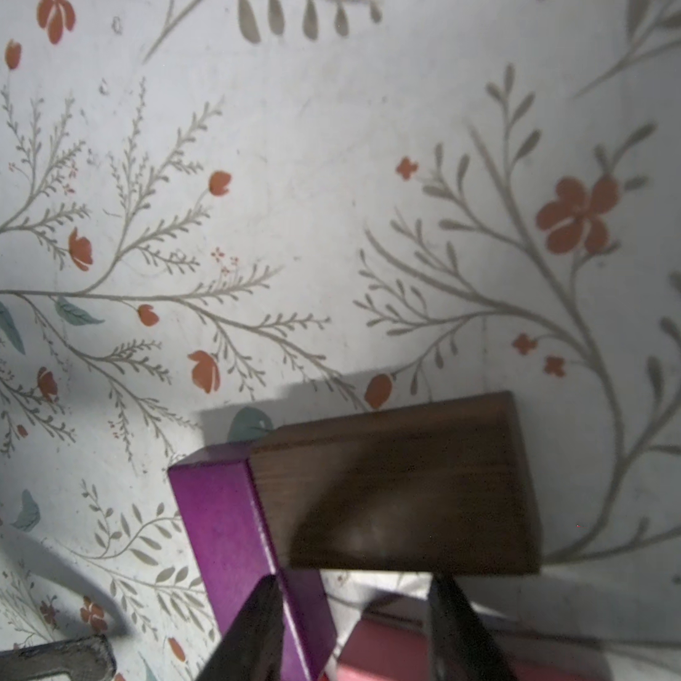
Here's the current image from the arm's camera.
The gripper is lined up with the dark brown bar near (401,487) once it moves 0.007 meters right and 0.031 meters up.
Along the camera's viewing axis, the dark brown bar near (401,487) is 0.081 meters out.
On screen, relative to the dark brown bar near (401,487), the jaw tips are lower.
